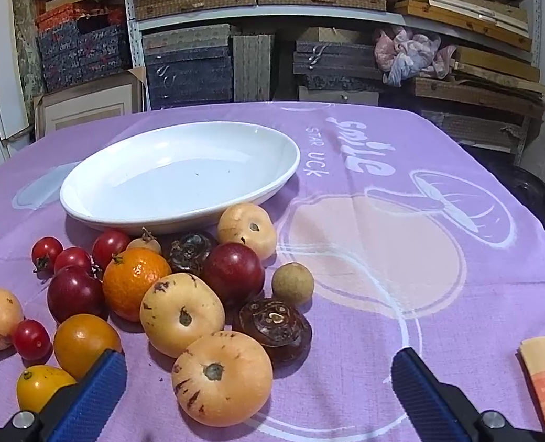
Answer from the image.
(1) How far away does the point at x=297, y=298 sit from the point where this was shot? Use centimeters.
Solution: It's about 19.1 centimeters away.
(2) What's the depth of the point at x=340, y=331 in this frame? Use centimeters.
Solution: 18.2 centimeters.
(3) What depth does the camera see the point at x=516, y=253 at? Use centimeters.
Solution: The camera is 24.5 centimeters from the point at x=516, y=253.
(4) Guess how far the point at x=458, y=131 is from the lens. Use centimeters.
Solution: It's roughly 123.6 centimeters from the lens.
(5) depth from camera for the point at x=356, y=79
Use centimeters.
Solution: It's 126.9 centimeters away.
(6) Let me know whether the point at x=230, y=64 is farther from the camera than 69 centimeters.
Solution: yep
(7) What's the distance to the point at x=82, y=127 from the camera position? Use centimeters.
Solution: About 67.4 centimeters from the camera.
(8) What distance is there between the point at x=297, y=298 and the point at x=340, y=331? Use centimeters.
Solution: 3.3 centimeters
